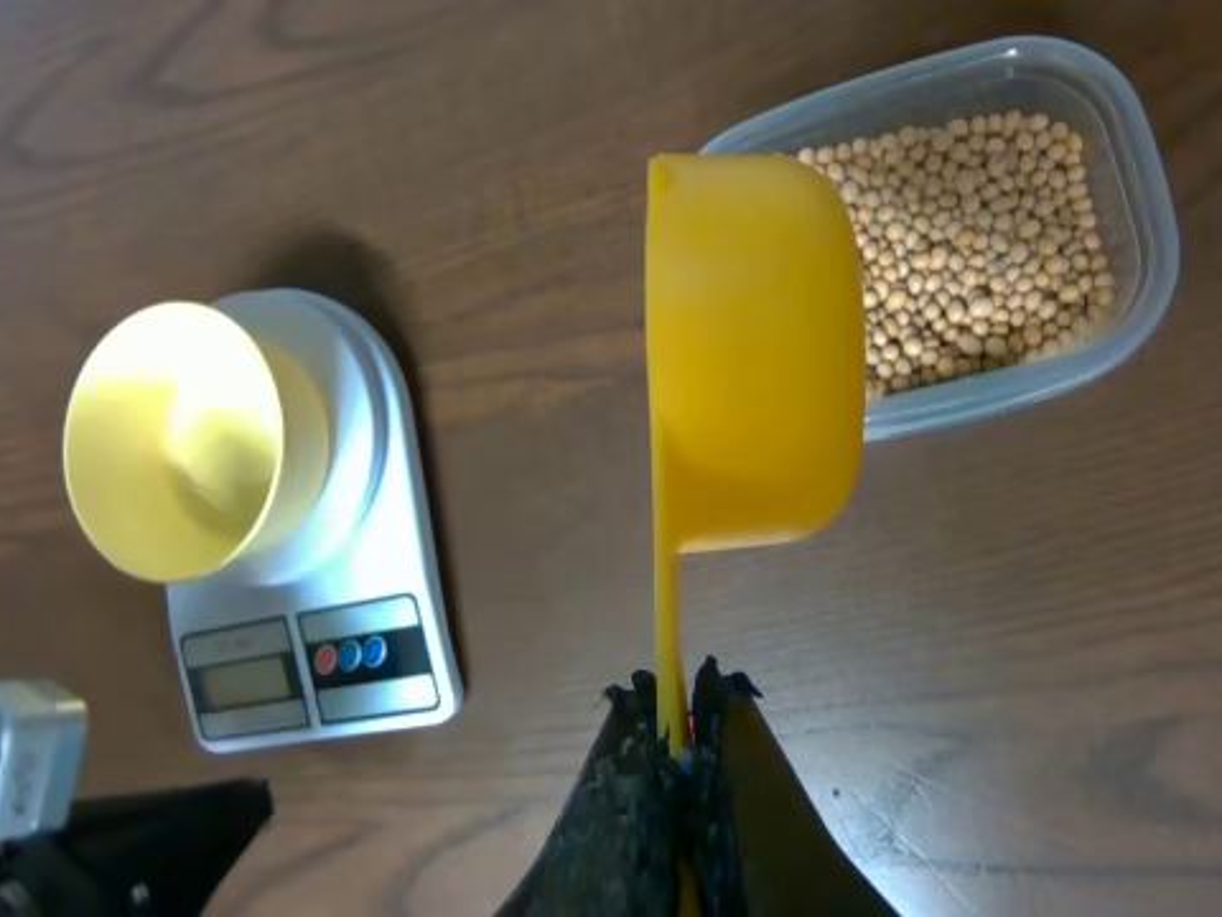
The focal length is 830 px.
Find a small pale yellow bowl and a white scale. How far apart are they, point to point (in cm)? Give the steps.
Small pale yellow bowl: pixel (194, 436), depth: about 39.6 cm
White scale: pixel (314, 640), depth: about 39.4 cm
Offset in the image plane: about 11.4 cm
Depth offset = 39.6 - 39.4 = 0.2 cm
Straight-line distance = sqrt(offset in the image plane^2 + depth offset^2) = sqrt(11.4^2 + 0.2^2) = 11.4 cm
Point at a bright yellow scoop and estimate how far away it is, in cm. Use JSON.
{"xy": [754, 314], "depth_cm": 9.5}
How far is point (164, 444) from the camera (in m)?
0.393
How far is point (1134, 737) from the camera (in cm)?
30.9
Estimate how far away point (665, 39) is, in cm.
38.1
